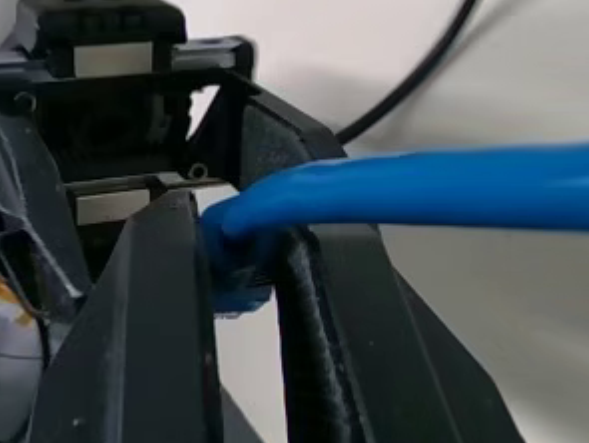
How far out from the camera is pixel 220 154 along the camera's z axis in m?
0.17

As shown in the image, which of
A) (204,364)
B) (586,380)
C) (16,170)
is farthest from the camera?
(586,380)

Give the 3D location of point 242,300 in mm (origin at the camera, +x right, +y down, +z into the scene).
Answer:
(-6, 9, 97)

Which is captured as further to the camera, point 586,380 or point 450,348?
point 586,380

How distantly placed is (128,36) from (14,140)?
3.5 cm

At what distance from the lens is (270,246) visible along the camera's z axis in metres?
0.08

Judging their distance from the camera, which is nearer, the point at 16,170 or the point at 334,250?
the point at 334,250

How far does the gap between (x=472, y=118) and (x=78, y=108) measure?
14.4 centimetres

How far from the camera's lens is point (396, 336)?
7.1cm

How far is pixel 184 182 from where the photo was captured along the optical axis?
176mm

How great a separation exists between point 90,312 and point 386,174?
0.094ft

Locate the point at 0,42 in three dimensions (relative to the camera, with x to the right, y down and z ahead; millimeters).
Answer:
(-67, -41, 172)

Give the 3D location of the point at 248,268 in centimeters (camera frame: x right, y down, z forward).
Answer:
(-0.5, 0.5, 8.9)

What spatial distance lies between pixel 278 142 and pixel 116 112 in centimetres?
4.1

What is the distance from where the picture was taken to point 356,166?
0.07 m

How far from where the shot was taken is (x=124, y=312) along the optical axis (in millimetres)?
68

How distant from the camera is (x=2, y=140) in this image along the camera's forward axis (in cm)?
14.0

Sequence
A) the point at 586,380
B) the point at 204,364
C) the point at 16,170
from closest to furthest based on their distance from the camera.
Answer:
the point at 204,364
the point at 16,170
the point at 586,380

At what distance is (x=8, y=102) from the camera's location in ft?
0.49

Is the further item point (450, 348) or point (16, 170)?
point (16, 170)

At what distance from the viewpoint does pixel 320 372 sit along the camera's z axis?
7.0 cm

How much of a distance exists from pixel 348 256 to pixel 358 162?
1.2cm
